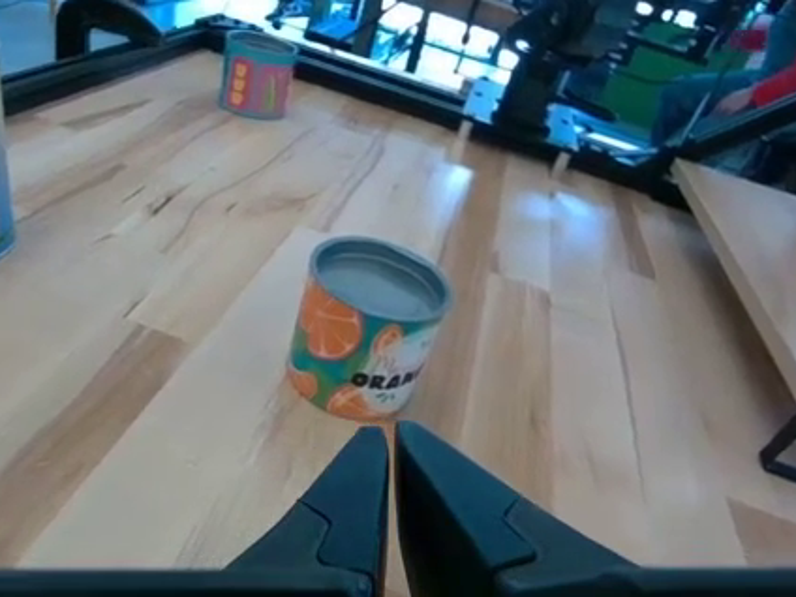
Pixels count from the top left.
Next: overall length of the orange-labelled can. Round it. 9 centimeters, roughly.
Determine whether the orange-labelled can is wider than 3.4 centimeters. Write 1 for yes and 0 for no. 1
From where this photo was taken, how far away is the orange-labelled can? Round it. 25 centimeters.
